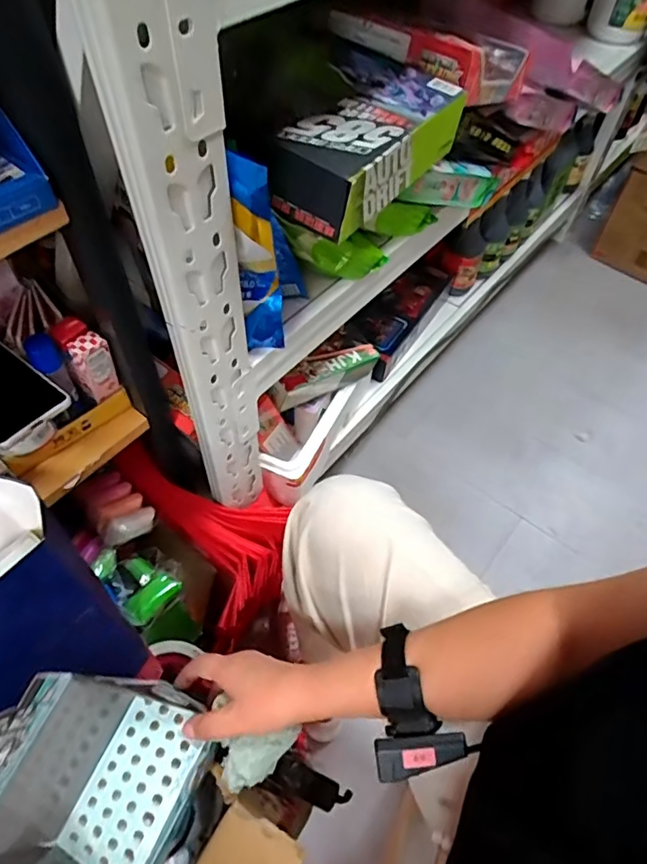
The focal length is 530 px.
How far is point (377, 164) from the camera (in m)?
0.538
